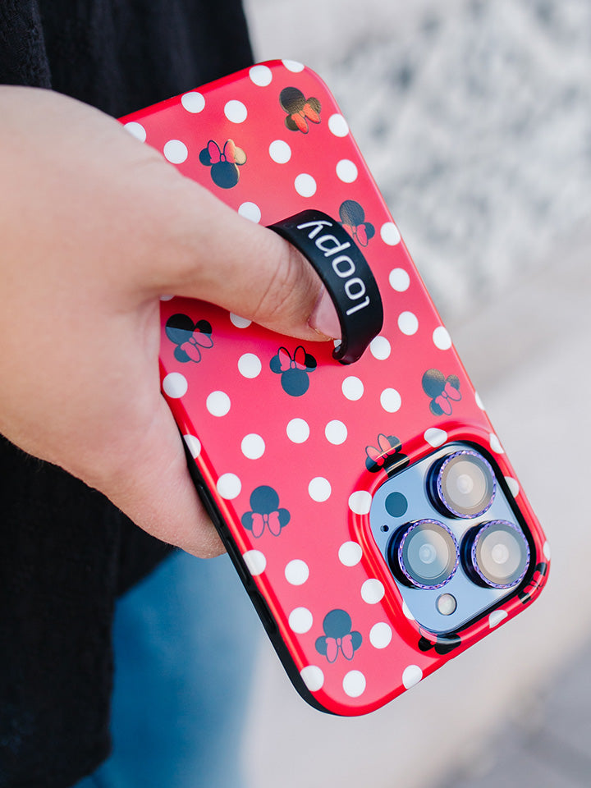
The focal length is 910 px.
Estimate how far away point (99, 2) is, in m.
0.205
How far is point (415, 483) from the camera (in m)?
0.226
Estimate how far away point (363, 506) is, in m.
0.214
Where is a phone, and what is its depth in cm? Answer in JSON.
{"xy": [328, 435], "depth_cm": 21.3}
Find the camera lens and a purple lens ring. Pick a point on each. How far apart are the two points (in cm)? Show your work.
Camera lens: at (424, 554), depth ~ 22.1 cm
Purple lens ring: at (434, 529), depth ~ 22.3 cm
Gap in the image plane ~ 0.6 cm
Depth gap = 22.3 - 22.1 = 0.2 cm
Distance = sqrt(gap in the image plane**2 + depth gap**2) = sqrt(0.6**2 + 0.2**2) = 0.6 cm
